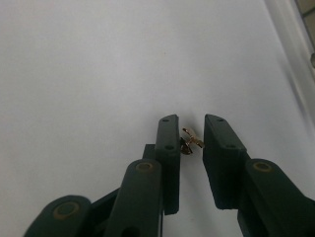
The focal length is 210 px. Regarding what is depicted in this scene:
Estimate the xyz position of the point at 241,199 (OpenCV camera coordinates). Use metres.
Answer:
(0.028, 0.027, 0.070)

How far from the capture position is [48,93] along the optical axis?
116 millimetres

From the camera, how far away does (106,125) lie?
117 mm

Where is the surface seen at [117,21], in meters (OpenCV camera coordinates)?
(-0.021, -0.050, 0.112)

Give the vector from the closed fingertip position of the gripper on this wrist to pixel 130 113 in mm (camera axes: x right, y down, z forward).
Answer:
(-29, -9, 4)

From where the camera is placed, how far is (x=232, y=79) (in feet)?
0.371

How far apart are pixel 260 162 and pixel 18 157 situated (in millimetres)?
121

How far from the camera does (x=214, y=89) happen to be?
11.4 cm

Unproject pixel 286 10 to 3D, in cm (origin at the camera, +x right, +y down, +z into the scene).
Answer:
(6.8, -5.7, 10.8)

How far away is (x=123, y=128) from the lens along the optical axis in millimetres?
117

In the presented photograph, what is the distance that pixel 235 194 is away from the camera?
0.073 meters

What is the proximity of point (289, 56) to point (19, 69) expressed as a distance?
144 mm

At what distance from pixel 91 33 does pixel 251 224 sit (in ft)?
0.362

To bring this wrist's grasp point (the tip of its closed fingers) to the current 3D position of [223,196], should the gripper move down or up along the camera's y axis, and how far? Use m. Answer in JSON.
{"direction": "down", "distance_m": 0.021}

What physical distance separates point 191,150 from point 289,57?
2.91 inches

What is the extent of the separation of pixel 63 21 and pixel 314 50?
5.21 inches

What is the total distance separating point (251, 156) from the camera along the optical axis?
0.117 meters

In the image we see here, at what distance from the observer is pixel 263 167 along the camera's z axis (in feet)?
0.214

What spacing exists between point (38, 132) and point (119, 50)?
0.203 feet

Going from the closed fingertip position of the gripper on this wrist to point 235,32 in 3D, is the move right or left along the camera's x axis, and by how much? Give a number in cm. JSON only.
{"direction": "right", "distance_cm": 2.7}

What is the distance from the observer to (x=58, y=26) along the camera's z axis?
11.3cm

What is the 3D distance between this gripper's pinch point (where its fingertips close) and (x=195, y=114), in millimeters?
11
